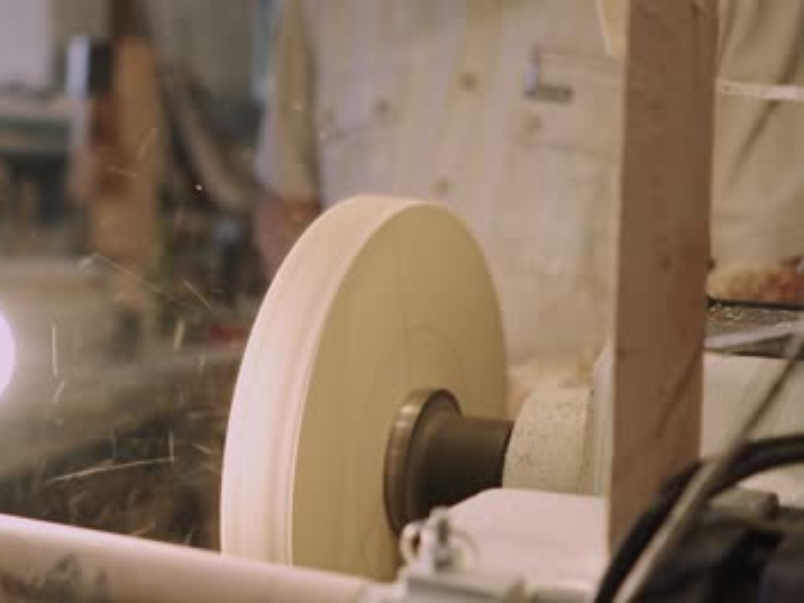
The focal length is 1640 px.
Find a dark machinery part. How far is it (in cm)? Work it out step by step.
Location: (439, 457)
Edge pixels: (384, 501), (494, 419)
Size in the image = √((494 − 384)² + (501 − 419)²) = 137 px
Physical size ≈ 8.9 cm
Distance from the camera = focal length × physical size ÷ size in the image = 1640 × 8.9 ÷ 137 = 106.5 cm
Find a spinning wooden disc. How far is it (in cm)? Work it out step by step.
Location: (350, 380)
Edge pixels: (268, 558), (432, 206)
Size in the image = √((432 − 268)² + (558 − 206)²) = 388 px
Physical size ≈ 24.6 cm
Distance from the camera = focal length × physical size ÷ size in the image = 1640 × 24.6 ÷ 388 = 104.0 cm
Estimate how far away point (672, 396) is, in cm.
75.8
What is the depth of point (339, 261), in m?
1.034
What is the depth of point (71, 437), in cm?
158.3
